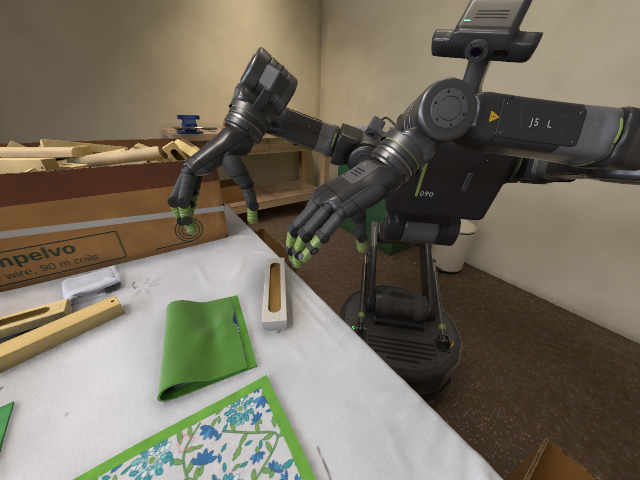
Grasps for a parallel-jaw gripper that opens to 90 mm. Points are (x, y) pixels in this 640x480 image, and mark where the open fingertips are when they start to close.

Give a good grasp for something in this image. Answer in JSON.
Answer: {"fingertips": [[259, 292], [291, 290]]}

